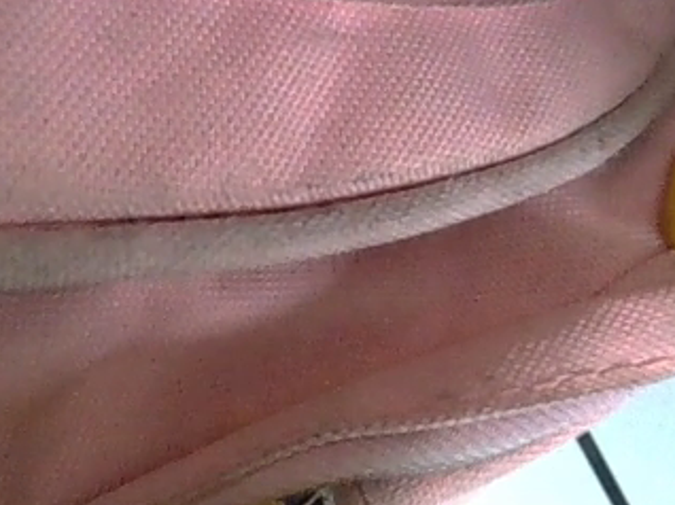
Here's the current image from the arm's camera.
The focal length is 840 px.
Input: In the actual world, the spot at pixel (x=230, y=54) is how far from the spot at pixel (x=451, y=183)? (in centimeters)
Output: 2.9 cm
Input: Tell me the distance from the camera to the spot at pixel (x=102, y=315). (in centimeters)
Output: 9.4 cm
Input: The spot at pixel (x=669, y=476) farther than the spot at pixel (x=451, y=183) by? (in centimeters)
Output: 10.5 cm
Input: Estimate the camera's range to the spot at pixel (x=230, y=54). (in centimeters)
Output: 8.9 cm
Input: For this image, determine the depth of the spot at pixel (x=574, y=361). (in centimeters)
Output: 10.0 cm
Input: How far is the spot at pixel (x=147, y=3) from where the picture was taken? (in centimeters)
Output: 8.6 cm
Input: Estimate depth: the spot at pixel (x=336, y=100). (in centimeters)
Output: 9.4 cm
